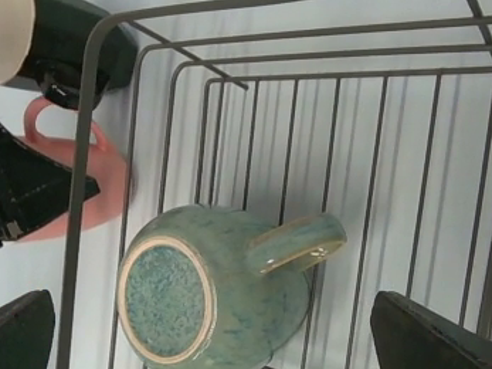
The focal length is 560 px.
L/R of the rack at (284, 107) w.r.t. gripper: right
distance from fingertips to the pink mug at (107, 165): 0.317 meters
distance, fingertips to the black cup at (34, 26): 0.316 meters
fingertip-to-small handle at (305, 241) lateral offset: 0.047 meters to the right
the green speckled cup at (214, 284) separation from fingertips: 0.135 meters
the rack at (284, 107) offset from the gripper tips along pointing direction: 0.228 meters
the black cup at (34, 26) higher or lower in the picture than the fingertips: higher
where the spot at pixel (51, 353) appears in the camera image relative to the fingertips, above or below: below
